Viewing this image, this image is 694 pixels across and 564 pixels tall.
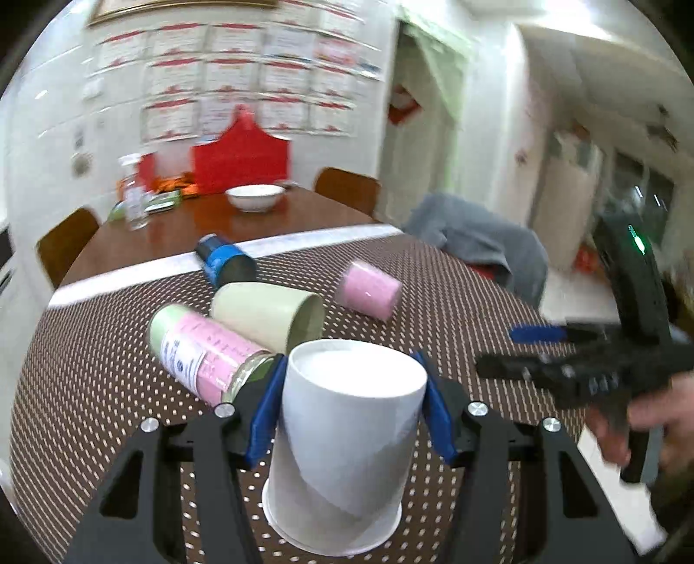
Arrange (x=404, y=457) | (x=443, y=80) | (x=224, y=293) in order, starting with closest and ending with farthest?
1. (x=404, y=457)
2. (x=224, y=293)
3. (x=443, y=80)

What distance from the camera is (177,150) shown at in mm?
880

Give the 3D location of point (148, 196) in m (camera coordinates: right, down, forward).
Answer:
(-0.759, -0.355, 0.754)

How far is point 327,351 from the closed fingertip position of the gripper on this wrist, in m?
0.023

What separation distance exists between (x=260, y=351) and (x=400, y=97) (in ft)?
8.348

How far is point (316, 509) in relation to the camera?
82mm

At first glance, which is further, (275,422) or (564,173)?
(564,173)

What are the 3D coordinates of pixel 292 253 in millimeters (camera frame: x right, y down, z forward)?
(-105, -70, 492)

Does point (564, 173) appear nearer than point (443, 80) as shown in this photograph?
No

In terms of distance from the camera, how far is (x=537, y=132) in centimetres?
184.5

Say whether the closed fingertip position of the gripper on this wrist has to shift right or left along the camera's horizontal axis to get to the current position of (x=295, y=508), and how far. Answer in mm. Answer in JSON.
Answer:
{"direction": "left", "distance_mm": 23}

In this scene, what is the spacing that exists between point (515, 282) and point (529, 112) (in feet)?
7.317

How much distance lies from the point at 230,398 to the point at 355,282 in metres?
0.203

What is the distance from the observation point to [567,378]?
95 mm

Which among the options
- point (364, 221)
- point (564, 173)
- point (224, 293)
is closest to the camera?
point (224, 293)

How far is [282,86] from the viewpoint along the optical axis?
38.96 inches

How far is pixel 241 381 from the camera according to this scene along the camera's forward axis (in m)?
0.170

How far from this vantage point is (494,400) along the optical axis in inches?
9.53

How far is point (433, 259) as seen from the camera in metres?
0.540

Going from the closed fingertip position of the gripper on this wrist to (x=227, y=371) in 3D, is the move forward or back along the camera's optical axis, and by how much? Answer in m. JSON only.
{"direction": "forward", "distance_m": 0.042}

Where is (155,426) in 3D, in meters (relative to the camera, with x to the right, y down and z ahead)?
(-0.061, 0.043, 0.060)

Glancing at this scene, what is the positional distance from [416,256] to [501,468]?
516 millimetres

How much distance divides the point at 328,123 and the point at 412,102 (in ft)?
3.956

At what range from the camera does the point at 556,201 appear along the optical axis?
2353mm

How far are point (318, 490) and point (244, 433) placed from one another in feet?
0.132

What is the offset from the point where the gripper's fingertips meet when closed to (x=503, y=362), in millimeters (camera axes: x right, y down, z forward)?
(94, 9, 8)

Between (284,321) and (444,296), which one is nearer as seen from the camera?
(284,321)
